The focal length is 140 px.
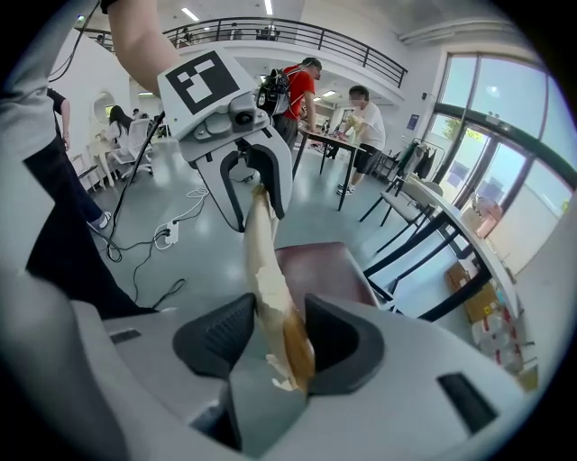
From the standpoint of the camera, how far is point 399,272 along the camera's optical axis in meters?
1.08

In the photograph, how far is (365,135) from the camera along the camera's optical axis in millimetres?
1437

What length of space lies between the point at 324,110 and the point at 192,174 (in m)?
7.69

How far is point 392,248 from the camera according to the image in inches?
50.86

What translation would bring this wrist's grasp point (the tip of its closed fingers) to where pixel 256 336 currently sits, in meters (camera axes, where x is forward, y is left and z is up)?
(0.472, 0.119, -0.482)

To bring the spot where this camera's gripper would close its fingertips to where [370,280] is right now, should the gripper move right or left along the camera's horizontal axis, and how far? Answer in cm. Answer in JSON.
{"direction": "right", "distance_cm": 68.0}

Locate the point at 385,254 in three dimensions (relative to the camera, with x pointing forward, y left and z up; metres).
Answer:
(1.203, -1.077, -0.250)

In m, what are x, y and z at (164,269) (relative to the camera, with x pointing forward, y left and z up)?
(0.714, 0.771, -0.260)

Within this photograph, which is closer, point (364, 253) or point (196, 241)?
point (196, 241)

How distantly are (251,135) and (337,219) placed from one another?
1483mm

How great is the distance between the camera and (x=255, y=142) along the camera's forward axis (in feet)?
0.45

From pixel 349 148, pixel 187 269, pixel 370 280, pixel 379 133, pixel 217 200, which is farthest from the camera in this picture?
pixel 379 133

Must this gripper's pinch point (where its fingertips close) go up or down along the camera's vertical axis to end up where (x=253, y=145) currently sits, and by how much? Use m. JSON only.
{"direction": "up", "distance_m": 0.150}

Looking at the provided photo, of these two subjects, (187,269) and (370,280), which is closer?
(187,269)

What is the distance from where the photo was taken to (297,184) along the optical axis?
1887 millimetres

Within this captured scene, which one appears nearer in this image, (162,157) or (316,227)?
(316,227)

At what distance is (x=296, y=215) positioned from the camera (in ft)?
4.46

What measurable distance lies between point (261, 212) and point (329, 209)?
1553 mm

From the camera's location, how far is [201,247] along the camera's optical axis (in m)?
0.91

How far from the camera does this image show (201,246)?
0.91 meters

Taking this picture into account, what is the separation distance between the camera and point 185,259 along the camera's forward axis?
806 mm

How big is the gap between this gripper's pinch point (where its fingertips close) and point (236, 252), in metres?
0.90

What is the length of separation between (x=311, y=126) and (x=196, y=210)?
53.05 inches

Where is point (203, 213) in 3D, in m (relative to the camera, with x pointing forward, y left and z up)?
(1.141, 0.716, 0.151)

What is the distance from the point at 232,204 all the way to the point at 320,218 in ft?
4.44

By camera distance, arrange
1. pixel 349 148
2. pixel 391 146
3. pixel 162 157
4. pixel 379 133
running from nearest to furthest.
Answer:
pixel 349 148
pixel 379 133
pixel 162 157
pixel 391 146

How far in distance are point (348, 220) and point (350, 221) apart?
31mm
